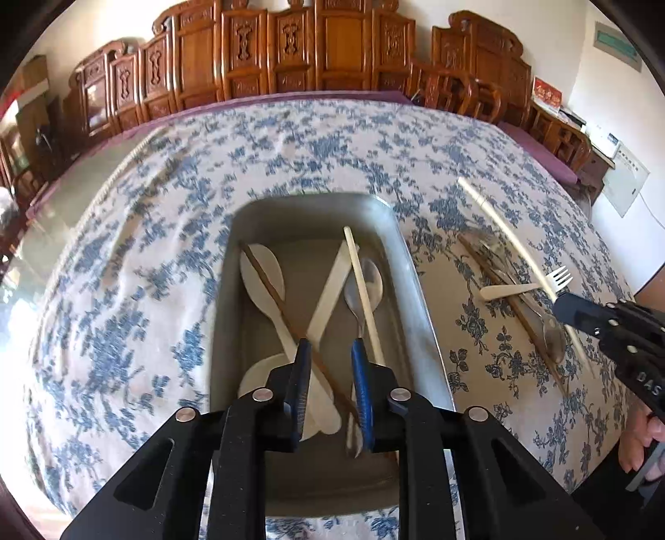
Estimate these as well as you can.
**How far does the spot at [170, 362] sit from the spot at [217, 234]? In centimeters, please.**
Around 13.6 centimeters, point to point.

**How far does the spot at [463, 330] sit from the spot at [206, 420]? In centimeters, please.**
Around 19.3 centimeters, point to point.

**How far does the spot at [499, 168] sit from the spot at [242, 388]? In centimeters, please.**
Around 52.3 centimeters, point to point.

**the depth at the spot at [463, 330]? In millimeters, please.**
189 millimeters, roughly.

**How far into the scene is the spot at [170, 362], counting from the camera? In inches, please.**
Estimated at 6.5 inches.

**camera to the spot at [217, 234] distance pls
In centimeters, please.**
24.1 centimeters.

